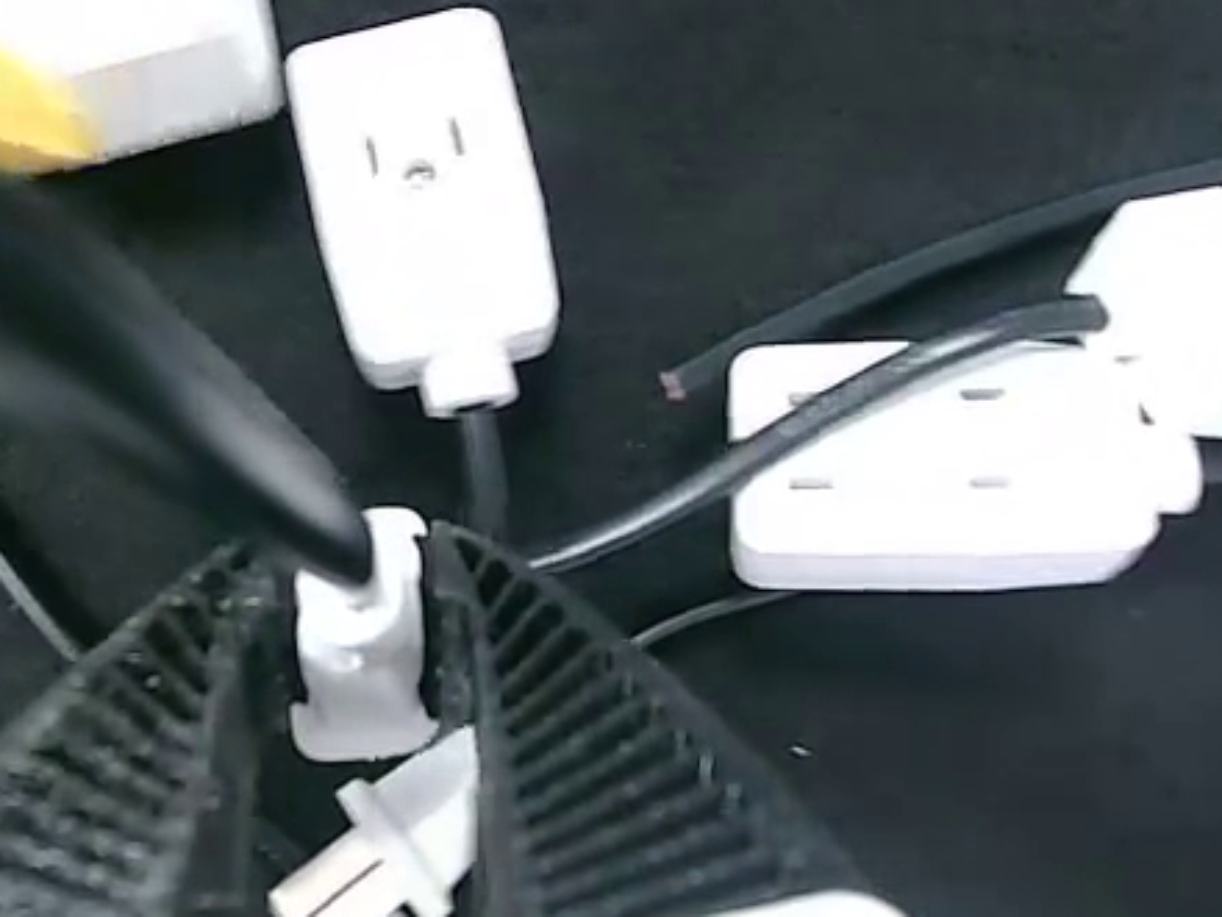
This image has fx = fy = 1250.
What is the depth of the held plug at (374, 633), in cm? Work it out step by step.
True size ≈ 1.3 cm
Endpoints: (295, 638), (423, 631)
Size in pixels = √((423 − 295)² + (638 − 631)²) = 128 px
Depth = focal length × true size ÷ size in pixels = 1250 × 1.3 ÷ 128 = 12.7 cm
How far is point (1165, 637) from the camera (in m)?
0.172
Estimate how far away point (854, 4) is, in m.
0.191
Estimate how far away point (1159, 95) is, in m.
0.186
